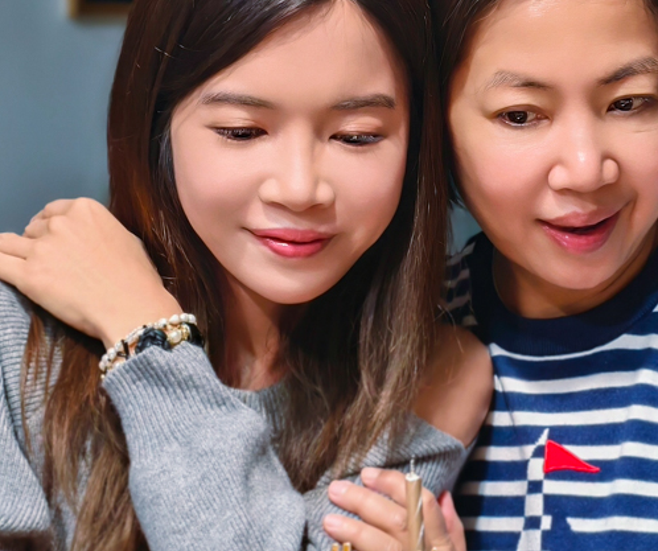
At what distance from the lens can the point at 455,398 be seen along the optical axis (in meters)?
1.29

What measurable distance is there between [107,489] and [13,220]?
2058mm

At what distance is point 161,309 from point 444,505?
268 mm

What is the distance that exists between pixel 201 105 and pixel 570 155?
276mm

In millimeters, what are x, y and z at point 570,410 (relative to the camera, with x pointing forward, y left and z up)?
(1283, -202, -113)

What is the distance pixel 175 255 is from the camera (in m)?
1.27

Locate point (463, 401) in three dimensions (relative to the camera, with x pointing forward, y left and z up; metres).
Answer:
(1.29, -0.11, -0.11)

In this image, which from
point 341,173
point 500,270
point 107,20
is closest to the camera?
point 341,173

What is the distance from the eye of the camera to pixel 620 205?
1.18 m

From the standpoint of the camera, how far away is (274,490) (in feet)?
3.85

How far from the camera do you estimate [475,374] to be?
1309 mm

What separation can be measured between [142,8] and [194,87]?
0.10 metres

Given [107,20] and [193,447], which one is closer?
[193,447]

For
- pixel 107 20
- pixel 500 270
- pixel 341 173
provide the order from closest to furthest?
pixel 341 173 < pixel 500 270 < pixel 107 20

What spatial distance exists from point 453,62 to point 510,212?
127 millimetres

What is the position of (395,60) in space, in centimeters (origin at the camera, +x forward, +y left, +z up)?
(117, -5, 16)

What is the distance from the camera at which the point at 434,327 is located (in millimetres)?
1271

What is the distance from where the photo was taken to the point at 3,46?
10.4 ft

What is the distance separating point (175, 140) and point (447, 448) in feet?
1.08

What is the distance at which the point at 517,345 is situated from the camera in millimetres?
1321

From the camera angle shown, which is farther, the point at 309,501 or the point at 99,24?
the point at 99,24

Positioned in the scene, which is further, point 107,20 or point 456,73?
point 107,20

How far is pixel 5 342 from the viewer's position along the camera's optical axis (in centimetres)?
122
